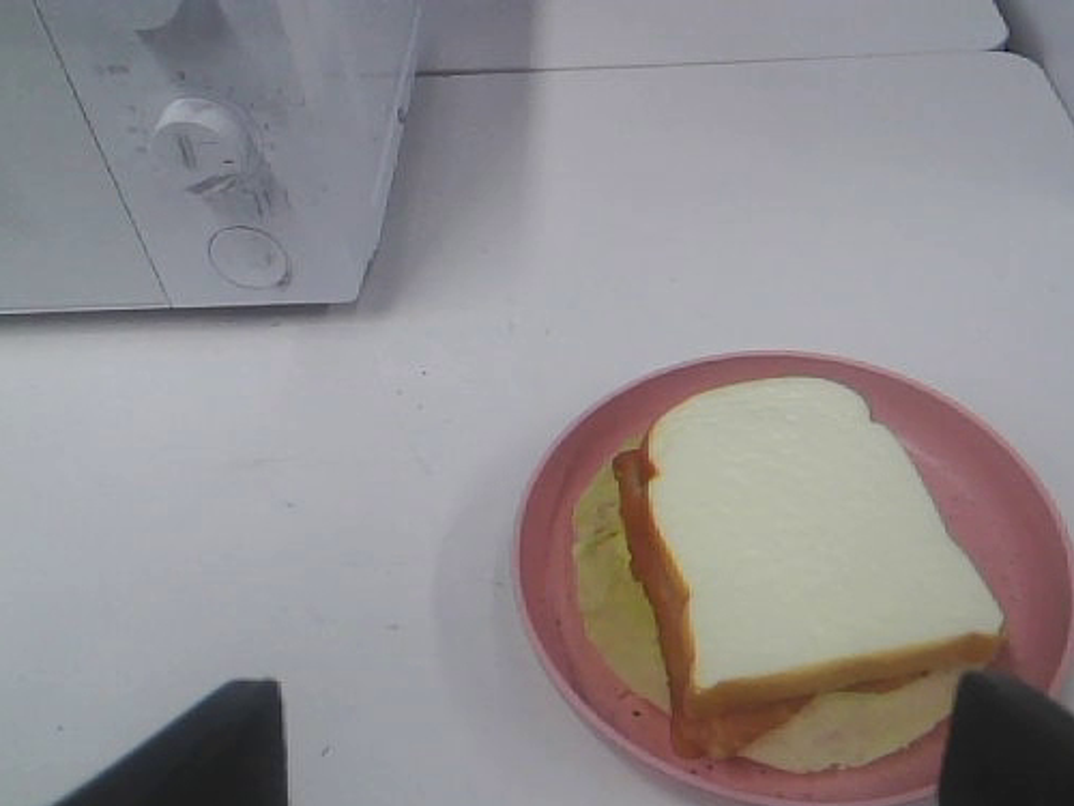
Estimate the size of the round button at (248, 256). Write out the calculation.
True size ≈ 3.6 cm
Edge pixels: (209, 256), (286, 256)
Size in the image = 286 - 209 = 77 px
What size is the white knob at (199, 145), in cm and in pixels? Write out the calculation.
True size ≈ 3.7 cm
Edge pixels: (172, 172), (236, 112)
Size in the image = √((236 - 172)² + (172 - 112)²) = 88 px
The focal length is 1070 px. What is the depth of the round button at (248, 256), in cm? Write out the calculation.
Depth = focal length · true size / size in the image = 1070 · 3.6 / 77 = 50.0 cm
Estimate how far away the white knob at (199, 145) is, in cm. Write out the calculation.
Depth = focal length · true size / size in the image = 1070 · 3.7 / 88 = 45.0 cm
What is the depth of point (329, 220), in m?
0.49
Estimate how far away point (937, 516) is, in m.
0.38
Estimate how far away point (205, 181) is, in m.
0.45
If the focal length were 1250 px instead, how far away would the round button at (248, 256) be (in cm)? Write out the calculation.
Depth = focal length · true size / size in the image = 1250 · 3.6 / 77 = 58.4 cm
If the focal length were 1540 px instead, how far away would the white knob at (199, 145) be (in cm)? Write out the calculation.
Depth = focal length · true size / size in the image = 1540 · 3.7 / 88 = 64.8 cm
